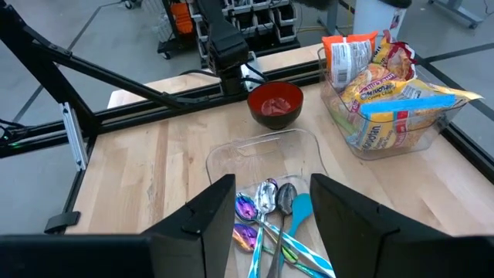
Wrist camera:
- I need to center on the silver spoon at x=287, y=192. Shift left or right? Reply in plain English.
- Looks like right.
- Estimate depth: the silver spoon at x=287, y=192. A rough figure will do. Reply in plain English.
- Looks like 16 in.
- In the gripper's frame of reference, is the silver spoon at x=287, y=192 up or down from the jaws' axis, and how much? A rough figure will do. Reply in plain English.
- Target offset 7 in down.
